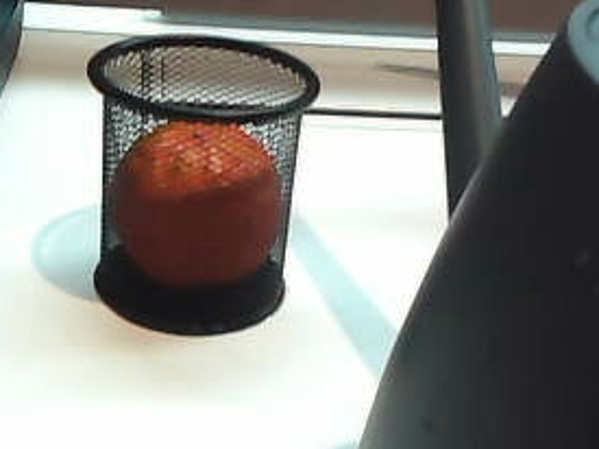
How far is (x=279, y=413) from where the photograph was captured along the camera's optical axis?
35.8 cm

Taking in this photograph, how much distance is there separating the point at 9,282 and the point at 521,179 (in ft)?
0.872

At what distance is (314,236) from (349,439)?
0.148m

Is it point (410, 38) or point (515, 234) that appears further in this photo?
point (410, 38)

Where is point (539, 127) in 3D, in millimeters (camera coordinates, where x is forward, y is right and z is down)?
(209, 49, -20)

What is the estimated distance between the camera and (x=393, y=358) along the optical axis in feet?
0.840

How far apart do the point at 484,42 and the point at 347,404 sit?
0.455 ft

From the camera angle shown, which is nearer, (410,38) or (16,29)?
(16,29)

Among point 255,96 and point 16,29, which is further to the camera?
point 16,29

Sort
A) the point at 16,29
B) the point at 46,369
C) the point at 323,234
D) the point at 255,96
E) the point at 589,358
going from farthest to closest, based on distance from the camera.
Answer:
the point at 16,29
the point at 323,234
the point at 255,96
the point at 46,369
the point at 589,358

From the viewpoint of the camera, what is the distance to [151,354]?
1.246 ft

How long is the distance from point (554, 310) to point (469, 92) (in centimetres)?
15.8

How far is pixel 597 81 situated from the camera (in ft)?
0.646

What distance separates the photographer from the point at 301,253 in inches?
18.21

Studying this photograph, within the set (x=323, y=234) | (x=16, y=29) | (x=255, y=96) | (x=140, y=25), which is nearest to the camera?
(x=255, y=96)

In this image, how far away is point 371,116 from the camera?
62.5cm

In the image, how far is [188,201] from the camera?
1.222ft

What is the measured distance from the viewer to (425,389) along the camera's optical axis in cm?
23.1

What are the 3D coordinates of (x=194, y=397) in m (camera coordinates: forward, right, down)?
(0.360, -0.038, 0.064)

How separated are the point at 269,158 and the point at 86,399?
0.115m

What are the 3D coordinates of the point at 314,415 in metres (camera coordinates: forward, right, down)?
(0.359, 0.006, 0.070)

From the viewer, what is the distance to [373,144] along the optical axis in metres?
0.585

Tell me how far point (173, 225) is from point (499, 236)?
187mm
